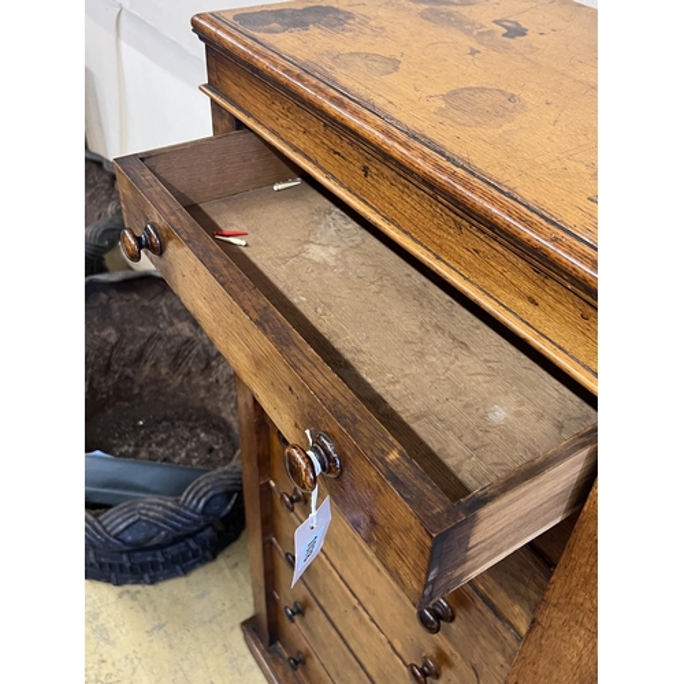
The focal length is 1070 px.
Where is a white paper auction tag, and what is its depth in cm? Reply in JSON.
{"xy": [309, 538], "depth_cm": 68.4}
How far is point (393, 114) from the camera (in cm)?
68.2
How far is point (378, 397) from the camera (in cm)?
68.5
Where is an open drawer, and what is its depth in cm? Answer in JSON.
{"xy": [365, 360], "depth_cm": 71.2}
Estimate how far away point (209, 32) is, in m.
0.822
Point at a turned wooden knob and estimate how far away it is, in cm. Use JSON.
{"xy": [307, 465], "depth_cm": 61.5}
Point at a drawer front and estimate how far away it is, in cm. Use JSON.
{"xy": [337, 402], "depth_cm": 60.4}
